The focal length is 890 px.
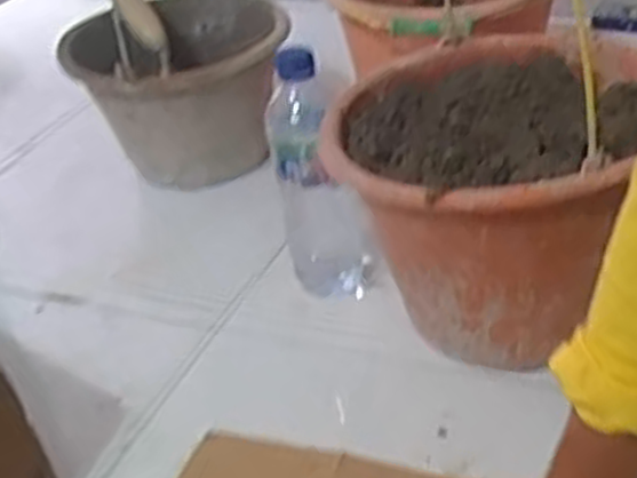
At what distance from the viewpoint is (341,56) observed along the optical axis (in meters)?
1.372

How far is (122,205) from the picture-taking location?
1037 mm

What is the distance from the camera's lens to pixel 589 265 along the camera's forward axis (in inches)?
25.32

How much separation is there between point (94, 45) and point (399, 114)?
44.9cm

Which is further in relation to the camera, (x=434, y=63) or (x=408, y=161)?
(x=434, y=63)

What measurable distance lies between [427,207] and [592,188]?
11.2 centimetres

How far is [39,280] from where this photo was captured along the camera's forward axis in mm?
936

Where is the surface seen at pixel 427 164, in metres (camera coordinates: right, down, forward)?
(0.083, -0.054, 0.671)

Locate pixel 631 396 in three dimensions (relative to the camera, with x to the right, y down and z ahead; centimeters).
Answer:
(14.6, 7.3, 39.6)

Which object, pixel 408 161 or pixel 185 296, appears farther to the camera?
pixel 185 296

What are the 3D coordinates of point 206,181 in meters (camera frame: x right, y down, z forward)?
(-0.122, -0.061, 1.038)

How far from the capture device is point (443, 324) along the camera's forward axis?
28.22 inches

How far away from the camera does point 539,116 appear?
26.84 inches

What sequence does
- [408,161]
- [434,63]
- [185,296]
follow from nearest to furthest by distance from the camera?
[408,161] → [434,63] → [185,296]

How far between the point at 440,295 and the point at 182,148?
1.336ft

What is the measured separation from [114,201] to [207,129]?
0.147 meters

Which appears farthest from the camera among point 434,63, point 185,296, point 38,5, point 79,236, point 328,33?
point 38,5

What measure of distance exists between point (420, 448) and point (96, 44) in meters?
0.620

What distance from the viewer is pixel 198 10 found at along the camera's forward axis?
113.2cm

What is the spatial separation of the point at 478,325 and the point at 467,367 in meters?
0.059

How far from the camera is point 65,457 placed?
0.714 meters

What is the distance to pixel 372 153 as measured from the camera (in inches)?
27.51

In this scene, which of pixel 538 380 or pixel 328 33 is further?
pixel 328 33
